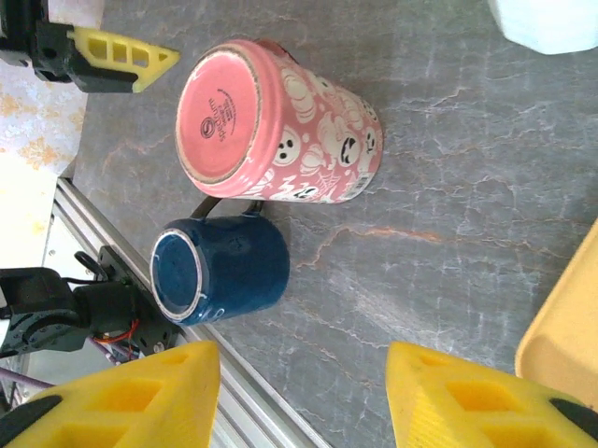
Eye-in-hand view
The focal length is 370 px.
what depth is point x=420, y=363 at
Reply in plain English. Close to 0.077 metres.
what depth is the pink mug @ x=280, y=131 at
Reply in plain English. Close to 0.180 metres.
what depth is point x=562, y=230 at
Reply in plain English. Close to 0.199 metres.
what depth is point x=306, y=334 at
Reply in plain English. Close to 0.310 metres.
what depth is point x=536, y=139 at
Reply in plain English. Close to 0.206 metres.
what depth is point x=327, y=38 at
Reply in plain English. Close to 0.292 metres.
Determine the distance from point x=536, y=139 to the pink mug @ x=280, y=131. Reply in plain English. The distance is about 0.146 metres.
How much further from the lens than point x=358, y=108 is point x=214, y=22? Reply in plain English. 0.135 metres more distance.
